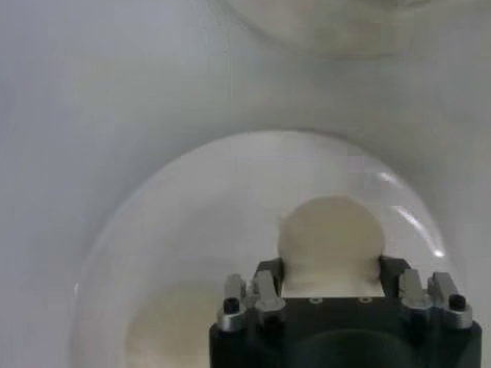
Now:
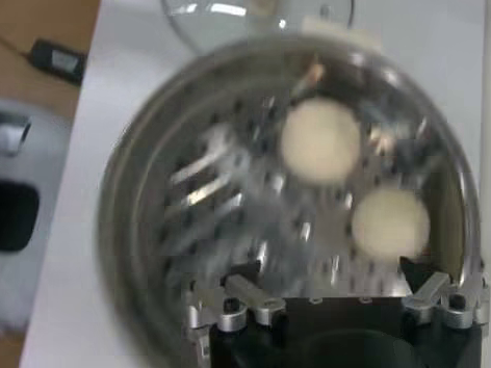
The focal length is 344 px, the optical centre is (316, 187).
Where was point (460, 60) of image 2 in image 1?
out of view
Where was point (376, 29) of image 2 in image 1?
out of view
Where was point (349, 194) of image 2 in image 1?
out of view
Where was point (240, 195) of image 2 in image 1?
out of view
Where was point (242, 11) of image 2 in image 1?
out of view
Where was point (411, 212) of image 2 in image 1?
out of view
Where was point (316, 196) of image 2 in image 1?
out of view
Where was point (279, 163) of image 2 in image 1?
out of view
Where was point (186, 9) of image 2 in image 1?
out of view
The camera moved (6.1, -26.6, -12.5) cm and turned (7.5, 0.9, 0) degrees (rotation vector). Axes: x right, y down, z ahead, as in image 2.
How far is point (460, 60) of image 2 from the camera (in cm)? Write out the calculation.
Match in image 1: out of view, so can't triangulate
Depth by eye ≈ 57.8 cm
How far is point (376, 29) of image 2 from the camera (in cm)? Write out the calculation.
Match in image 1: out of view, so can't triangulate
Depth by eye ≈ 54.5 cm
